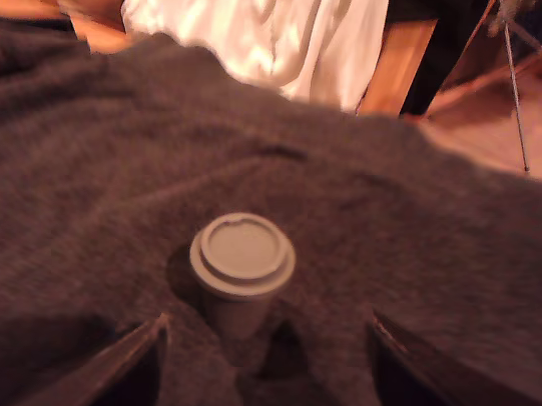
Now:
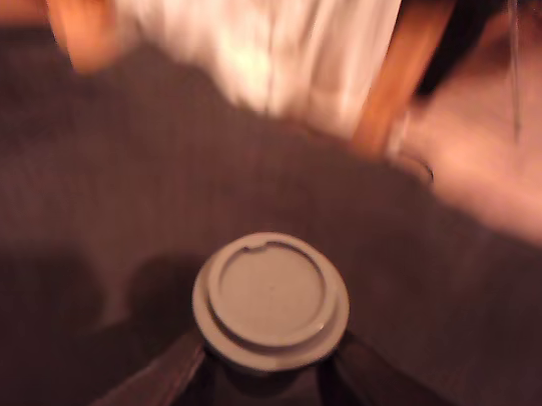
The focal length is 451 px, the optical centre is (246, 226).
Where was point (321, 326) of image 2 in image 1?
moved
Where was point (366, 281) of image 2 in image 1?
[361, 215]
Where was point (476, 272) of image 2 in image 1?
[466, 209]
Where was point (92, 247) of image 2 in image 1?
[107, 187]
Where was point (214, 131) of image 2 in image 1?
[219, 103]
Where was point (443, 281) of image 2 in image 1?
[435, 216]
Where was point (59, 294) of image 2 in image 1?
[76, 221]
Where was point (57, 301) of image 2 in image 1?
[75, 226]
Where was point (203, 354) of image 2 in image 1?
on the gripper
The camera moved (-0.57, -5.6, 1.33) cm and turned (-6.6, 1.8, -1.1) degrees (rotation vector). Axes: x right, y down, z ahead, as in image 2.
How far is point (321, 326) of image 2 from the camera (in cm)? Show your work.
Same point in image 1: it moved, so can't triangulate
Estimated depth ≈ 10.0 cm
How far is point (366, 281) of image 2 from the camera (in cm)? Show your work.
Same point in image 1: (361, 215)
Lens distortion: small
Without the rotation = (361, 215) rotated by (6.6, -1.8, 1.1) degrees = (348, 165)
Disparity in y = 165 - 281 = -116 px
Pixels from centre = 165 - 226 = -61 px
Depth = (focal length × move down - pixels from centre × move ahead) / disparity = (451 × (-5.6) - (-61) × 1.33) / (-116) = (-2525.6 - (-81.13)) / (-116) = -2444.47 / (-116) = 21.1 cm
